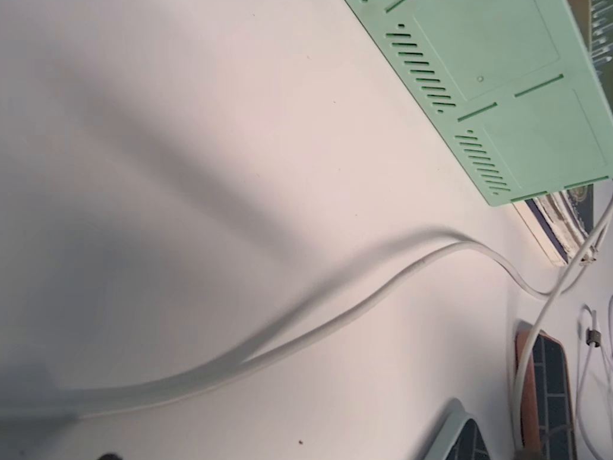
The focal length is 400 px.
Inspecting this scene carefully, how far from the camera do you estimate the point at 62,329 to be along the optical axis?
11.0 centimetres

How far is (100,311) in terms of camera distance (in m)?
0.116

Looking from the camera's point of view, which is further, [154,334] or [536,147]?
[536,147]

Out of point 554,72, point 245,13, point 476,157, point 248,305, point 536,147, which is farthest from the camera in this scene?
point 476,157

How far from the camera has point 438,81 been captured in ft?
0.777

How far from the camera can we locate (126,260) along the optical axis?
0.124 meters

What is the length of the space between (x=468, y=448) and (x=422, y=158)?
159 millimetres

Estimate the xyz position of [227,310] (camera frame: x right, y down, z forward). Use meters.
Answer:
(-0.028, 0.027, 0.143)

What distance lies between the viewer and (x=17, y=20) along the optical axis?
115mm

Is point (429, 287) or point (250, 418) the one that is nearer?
point (250, 418)

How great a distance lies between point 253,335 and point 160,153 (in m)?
0.069

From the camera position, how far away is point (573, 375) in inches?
14.49

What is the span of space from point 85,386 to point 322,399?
8.9cm

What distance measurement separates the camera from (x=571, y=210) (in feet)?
1.111

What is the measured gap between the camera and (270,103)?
17.2 centimetres

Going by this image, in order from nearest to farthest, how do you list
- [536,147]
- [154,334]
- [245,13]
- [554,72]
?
[154,334], [245,13], [554,72], [536,147]

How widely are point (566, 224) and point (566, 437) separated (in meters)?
0.164

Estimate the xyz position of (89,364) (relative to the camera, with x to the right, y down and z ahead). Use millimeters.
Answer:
(-60, 35, 113)

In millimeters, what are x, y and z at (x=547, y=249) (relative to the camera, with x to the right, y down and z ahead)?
(223, 17, 361)

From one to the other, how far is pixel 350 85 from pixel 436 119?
78mm

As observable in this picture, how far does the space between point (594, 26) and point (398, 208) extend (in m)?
0.254

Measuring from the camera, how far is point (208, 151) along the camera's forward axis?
14.8 centimetres

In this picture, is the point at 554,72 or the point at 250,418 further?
the point at 554,72
